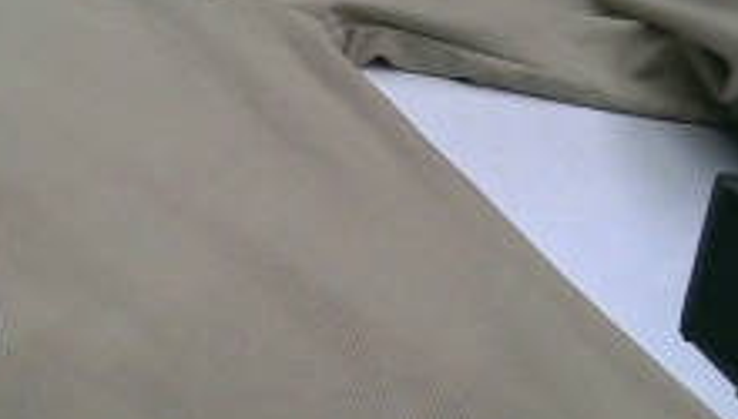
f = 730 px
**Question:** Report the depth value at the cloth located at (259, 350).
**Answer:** Approx. 15.3 cm

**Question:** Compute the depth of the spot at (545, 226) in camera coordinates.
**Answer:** Approx. 20.7 cm

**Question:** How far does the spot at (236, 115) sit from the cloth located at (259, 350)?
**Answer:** Approx. 9.0 cm

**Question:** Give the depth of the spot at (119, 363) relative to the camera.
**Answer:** Approx. 14.3 cm

